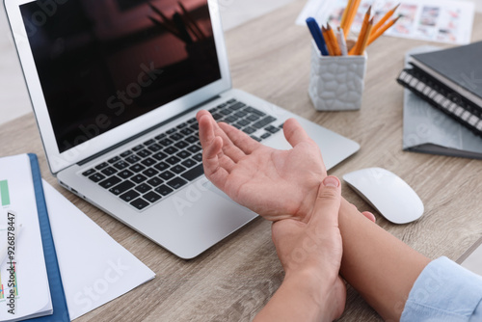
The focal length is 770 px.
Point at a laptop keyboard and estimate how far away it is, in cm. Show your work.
Position in the image: (173, 157)
Edges: (105, 188), (263, 113)
Span in pixels = sqrt((263 - 105)^2 + (188 - 113)^2) = 175 px
Actual span: about 23.7 cm
Depth = focal length * actual span / span in pixels = 770 * 23.7 / 175 = 104.3 cm
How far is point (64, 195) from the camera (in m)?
1.024
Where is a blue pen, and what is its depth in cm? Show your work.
Position in the image: (317, 36)
Edges: (308, 17), (326, 55)
Span in pixels = sqrt((326 - 308)^2 + (55 - 17)^2) = 42 px
Actual span: about 6.0 cm
Depth = focal length * actual span / span in pixels = 770 * 6.0 / 42 = 110.0 cm
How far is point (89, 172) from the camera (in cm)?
103.2
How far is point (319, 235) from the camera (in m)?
0.886
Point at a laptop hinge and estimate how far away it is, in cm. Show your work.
Position in the image: (144, 132)
Edges: (77, 164), (219, 95)
Span in pixels = sqrt((219 - 77)^2 + (164 - 95)^2) = 158 px
Actual span: about 21.5 cm
Depth = focal length * actual span / span in pixels = 770 * 21.5 / 158 = 104.8 cm
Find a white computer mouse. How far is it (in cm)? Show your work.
Position in the image: (387, 194)
Edges: (350, 173), (420, 215)
Span in pixels = sqrt((420 - 350)^2 + (215 - 173)^2) = 82 px
Actual span: about 10.5 cm
Depth = focal length * actual span / span in pixels = 770 * 10.5 / 82 = 98.6 cm
